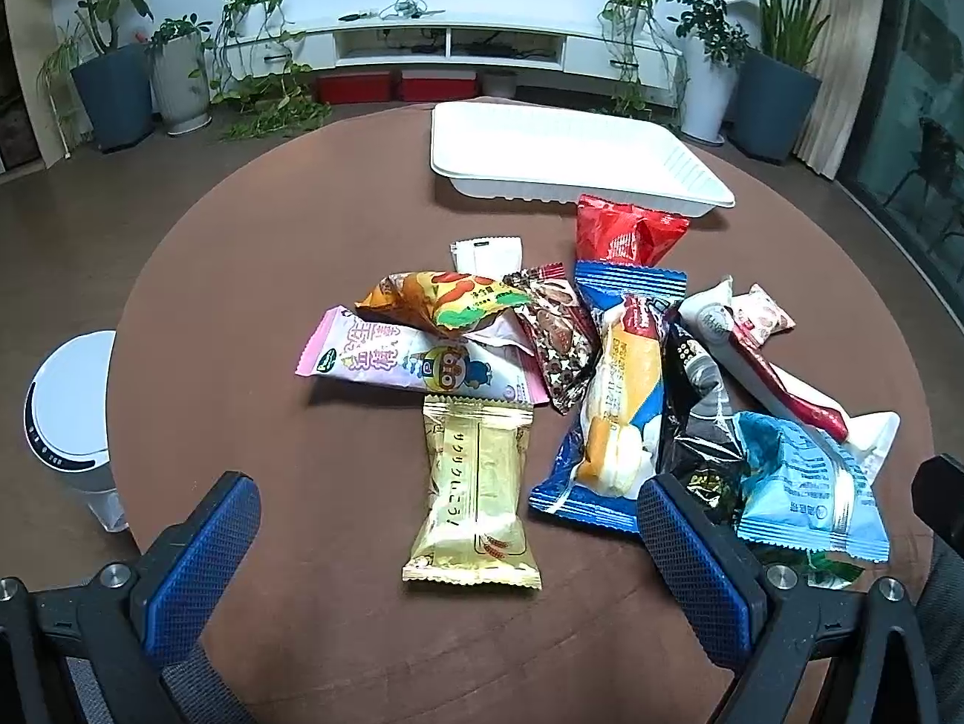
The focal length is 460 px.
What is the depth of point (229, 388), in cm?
24.4
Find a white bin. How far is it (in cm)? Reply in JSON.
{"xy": [70, 412], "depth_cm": 42.2}
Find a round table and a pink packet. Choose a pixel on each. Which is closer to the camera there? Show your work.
Round table: pixel (284, 286), depth ≈ 30.4 cm
Pink packet: pixel (408, 364), depth ≈ 23.0 cm
Depths: 23.0 < 30.4
Closer to the camera: pink packet
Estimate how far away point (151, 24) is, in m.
1.49
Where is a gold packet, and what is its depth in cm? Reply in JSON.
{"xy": [473, 499], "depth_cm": 19.1}
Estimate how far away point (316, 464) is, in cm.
21.6
